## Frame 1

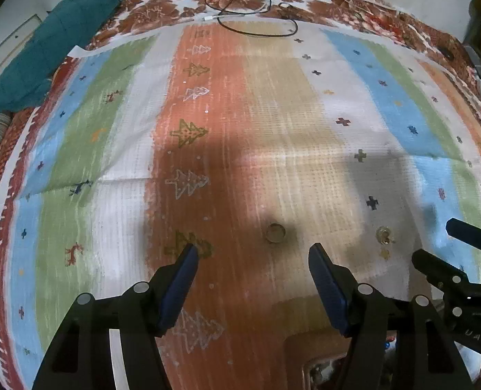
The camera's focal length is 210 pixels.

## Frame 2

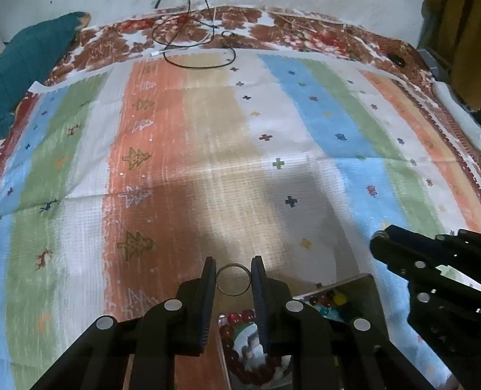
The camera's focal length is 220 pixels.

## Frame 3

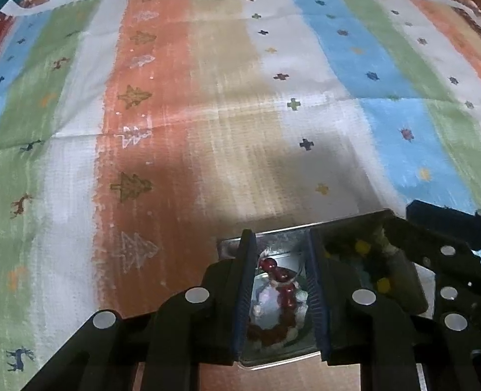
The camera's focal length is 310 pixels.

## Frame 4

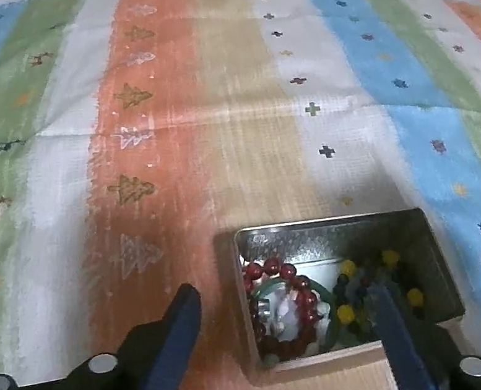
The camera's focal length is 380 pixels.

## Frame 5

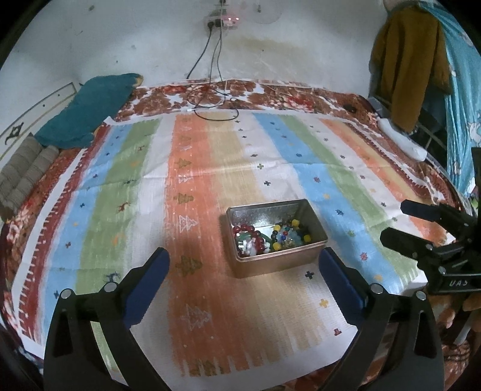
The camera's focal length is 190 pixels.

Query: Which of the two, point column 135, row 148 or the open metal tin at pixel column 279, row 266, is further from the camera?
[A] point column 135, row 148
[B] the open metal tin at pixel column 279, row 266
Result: [A] point column 135, row 148
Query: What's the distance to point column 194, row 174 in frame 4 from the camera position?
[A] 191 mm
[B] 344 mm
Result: [B] 344 mm
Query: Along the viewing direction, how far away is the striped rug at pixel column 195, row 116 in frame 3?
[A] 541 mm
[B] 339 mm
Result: [B] 339 mm
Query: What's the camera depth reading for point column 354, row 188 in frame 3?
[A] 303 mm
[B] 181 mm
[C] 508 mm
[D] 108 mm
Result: [A] 303 mm
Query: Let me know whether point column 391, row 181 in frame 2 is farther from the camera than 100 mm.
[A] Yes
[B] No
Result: [A] Yes
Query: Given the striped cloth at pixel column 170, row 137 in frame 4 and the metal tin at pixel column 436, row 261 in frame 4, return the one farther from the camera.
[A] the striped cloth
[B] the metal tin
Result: [A] the striped cloth
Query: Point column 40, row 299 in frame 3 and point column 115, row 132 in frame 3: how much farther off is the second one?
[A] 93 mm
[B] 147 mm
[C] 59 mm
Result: [A] 93 mm
